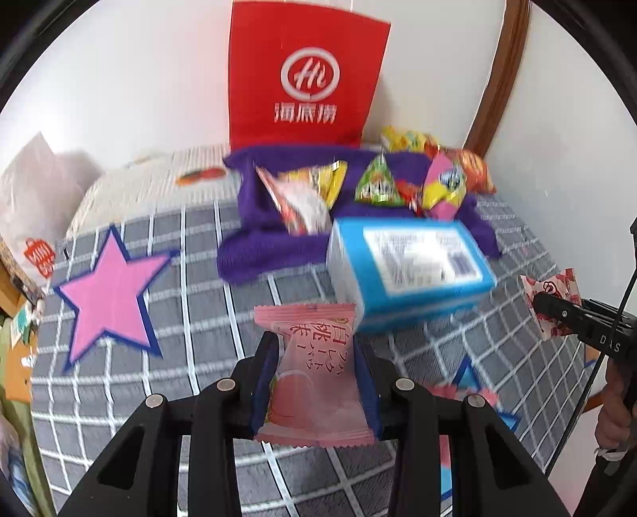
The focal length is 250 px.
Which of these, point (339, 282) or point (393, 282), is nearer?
point (393, 282)

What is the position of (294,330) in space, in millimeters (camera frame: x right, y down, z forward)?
(-8, 24, 106)

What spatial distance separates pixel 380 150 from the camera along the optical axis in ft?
1.541

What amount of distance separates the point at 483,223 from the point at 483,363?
20.9 cm

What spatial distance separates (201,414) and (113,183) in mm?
450

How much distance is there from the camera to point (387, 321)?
18.8 cm

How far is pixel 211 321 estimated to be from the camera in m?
0.196

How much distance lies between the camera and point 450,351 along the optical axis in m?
0.208

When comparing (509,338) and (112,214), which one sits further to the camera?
(112,214)

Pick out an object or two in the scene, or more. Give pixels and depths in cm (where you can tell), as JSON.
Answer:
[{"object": "red paper bag", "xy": [306, 83], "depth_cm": 26.7}, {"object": "white bag", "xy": [36, 214]}, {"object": "checked bed cover", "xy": [191, 318], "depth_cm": 19.5}, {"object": "pink peach snack packet", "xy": [313, 381], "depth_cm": 9.5}, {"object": "blue tissue pack", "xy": [410, 271], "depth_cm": 18.5}]

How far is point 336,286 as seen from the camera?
223mm

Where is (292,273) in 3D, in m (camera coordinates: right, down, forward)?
(-0.021, -0.003, 0.238)

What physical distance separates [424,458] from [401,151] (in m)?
0.478

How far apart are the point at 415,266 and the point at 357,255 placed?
0.050m

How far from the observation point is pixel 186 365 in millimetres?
169

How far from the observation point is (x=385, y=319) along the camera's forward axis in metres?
0.183

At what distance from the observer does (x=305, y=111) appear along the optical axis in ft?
1.007
